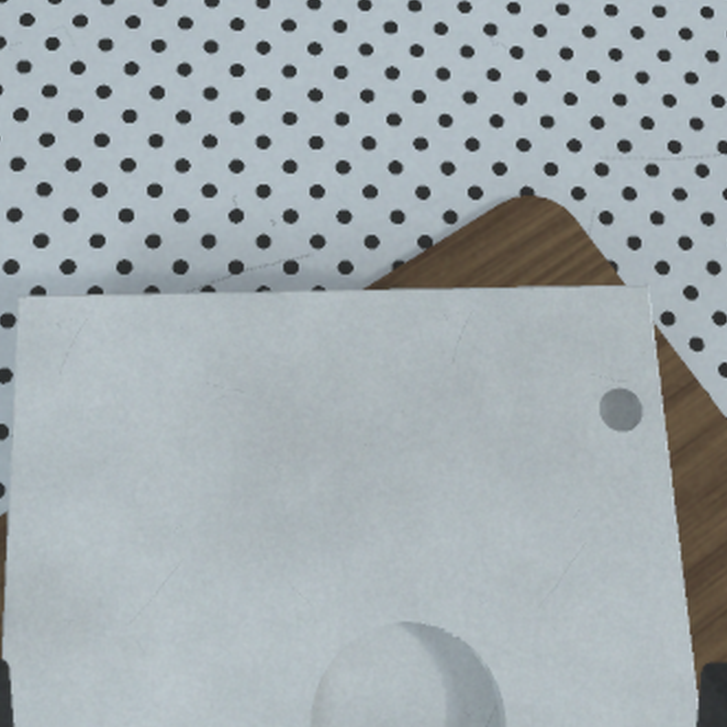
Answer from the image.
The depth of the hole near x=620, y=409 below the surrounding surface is 5 millimeters.
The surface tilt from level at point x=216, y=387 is 0 deg.
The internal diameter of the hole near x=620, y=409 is 10 millimeters.
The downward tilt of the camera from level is 75 deg.
